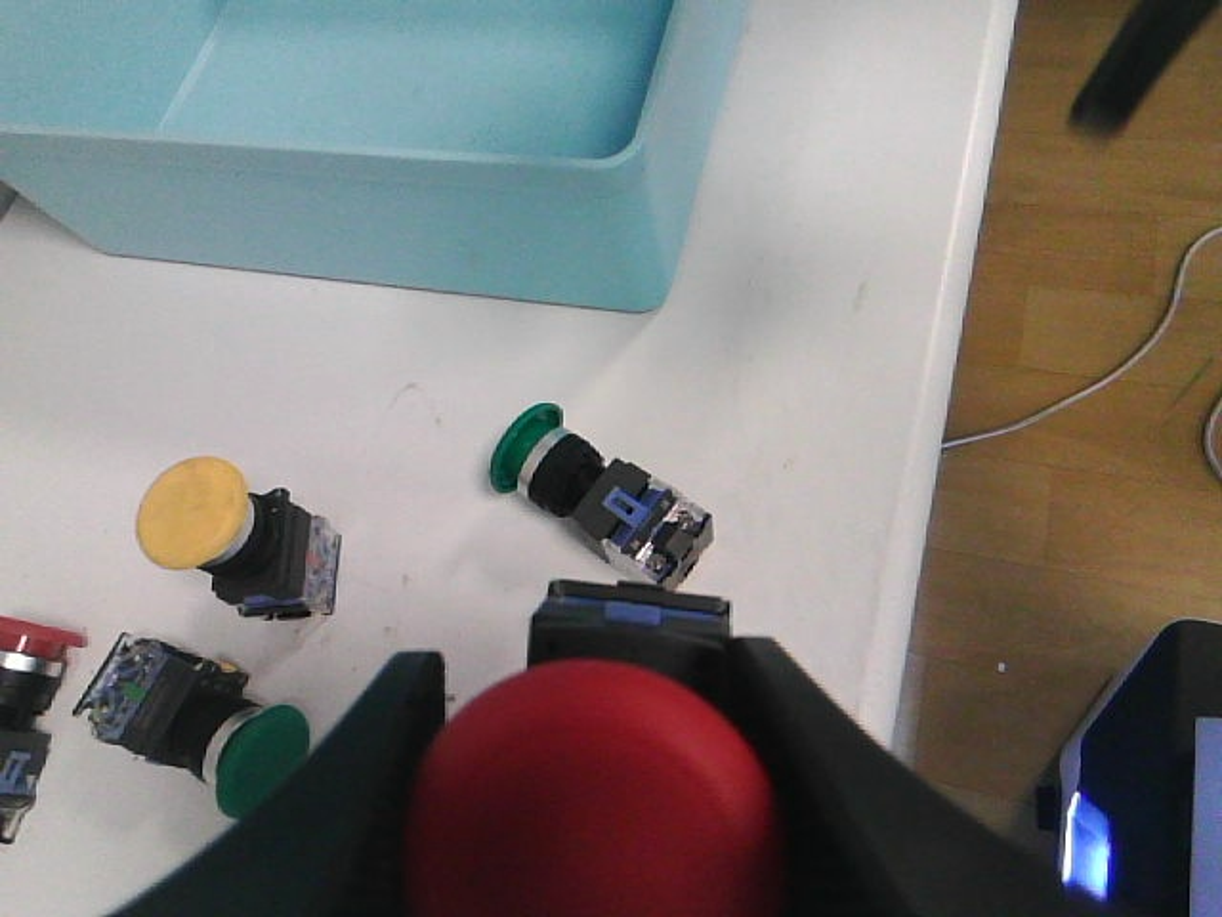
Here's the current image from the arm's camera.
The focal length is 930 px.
Edge to edge, the yellow button spans 0.04 m.
Measured from the camera, the yellow button is 0.30 m away.
